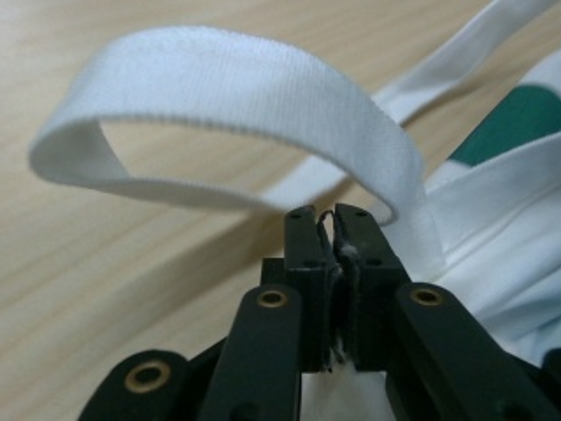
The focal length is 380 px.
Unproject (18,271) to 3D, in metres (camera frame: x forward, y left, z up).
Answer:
(0.151, 0.102, -0.024)

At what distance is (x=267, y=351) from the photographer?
5.9cm

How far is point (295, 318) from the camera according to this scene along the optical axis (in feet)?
0.219

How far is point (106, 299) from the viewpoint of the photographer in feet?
0.479

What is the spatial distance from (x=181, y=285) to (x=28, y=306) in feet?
0.181

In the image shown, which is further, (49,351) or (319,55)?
(319,55)

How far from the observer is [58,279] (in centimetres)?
15.0

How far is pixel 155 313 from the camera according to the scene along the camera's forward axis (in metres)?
0.144

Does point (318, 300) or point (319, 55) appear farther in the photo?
point (319, 55)

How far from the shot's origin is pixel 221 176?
0.181 m

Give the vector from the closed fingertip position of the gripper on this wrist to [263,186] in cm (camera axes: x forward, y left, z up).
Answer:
(6.7, 2.2, 1.9)

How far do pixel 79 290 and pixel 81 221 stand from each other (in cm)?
3.2

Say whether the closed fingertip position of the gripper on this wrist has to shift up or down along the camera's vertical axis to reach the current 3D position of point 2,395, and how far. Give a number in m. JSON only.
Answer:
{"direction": "down", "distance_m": 0.053}

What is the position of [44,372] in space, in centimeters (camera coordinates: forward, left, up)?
(13.1, 8.0, -5.5)

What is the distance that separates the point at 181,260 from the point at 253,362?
105 mm

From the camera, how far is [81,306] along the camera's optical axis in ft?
0.473

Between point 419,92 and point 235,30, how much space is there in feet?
0.405

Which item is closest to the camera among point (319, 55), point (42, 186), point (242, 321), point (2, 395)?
point (242, 321)

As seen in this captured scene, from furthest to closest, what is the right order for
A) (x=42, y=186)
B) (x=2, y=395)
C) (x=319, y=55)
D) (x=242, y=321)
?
(x=319, y=55), (x=42, y=186), (x=2, y=395), (x=242, y=321)

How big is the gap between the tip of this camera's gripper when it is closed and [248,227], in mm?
60

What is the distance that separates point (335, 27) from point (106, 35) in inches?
5.77

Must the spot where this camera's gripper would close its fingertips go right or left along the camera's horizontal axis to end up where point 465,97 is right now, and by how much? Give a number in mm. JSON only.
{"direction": "right", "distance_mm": 97}

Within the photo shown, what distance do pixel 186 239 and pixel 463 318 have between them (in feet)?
0.395

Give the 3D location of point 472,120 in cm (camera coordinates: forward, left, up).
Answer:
(21.3, -11.0, 5.2)

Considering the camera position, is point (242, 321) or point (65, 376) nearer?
point (242, 321)

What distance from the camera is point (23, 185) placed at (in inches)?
6.84

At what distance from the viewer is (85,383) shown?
13.0 centimetres
